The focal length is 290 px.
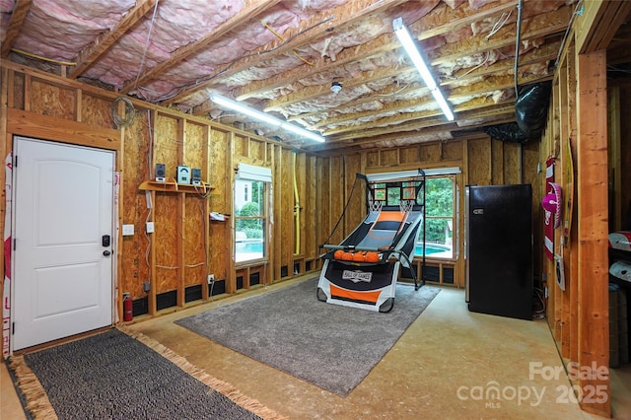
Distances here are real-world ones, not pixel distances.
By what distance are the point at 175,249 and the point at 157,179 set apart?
3.56ft

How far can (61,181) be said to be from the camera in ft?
10.6

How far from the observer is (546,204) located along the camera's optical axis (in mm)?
2762

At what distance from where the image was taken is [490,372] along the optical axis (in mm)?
2609

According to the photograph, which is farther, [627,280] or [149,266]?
[149,266]

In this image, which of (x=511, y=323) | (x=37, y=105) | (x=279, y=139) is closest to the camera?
(x=37, y=105)

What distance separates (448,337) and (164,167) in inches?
168

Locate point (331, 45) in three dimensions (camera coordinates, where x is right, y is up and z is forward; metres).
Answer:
(0.16, 1.60, 2.83)

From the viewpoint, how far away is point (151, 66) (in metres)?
3.22

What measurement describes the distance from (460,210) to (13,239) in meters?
6.50

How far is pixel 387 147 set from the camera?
6.40 meters

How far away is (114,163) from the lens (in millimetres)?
3688

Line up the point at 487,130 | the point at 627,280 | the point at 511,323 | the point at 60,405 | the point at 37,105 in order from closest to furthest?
the point at 60,405, the point at 627,280, the point at 37,105, the point at 511,323, the point at 487,130

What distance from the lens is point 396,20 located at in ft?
7.42

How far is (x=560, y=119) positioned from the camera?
275 centimetres

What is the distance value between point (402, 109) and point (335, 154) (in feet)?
9.44

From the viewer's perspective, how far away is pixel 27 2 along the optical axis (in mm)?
2182

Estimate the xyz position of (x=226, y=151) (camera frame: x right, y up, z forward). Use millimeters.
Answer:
(-1566, 1030, 5086)

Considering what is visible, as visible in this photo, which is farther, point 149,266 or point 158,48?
point 149,266

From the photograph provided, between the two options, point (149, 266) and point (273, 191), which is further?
point (273, 191)

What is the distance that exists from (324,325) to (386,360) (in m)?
1.02

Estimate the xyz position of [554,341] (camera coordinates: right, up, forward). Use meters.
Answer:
(2.65, -1.46, 3.21)

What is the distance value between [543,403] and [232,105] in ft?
14.3
